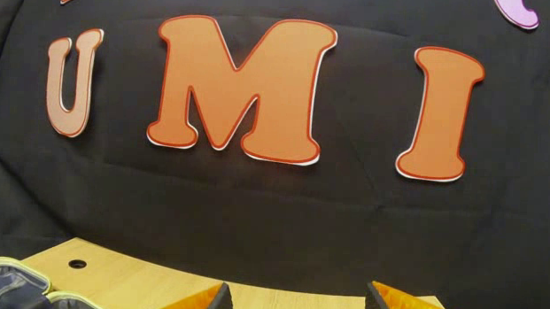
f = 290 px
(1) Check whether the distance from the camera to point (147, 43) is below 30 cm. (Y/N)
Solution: N
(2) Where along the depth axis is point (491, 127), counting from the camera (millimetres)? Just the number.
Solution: 437
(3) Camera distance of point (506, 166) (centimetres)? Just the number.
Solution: 44.6
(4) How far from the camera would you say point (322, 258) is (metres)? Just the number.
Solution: 0.556
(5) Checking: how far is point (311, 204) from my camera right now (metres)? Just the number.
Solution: 0.522
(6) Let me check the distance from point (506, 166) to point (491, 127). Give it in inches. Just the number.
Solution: 4.2
